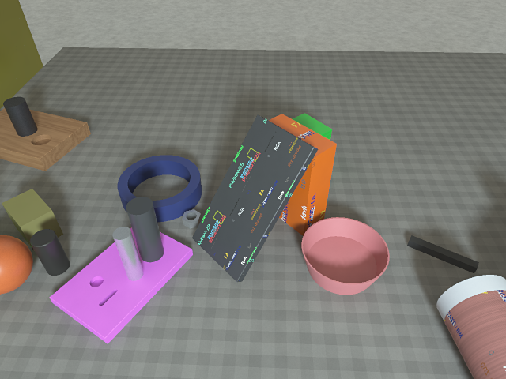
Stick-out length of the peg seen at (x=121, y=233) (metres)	0.061
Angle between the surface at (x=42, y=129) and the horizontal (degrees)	0
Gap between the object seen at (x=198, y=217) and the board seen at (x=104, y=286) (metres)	0.028
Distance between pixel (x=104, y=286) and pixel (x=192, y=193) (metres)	0.142
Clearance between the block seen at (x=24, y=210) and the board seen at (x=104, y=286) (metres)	0.066
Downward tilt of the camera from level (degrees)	42
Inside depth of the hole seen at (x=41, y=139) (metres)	0.008
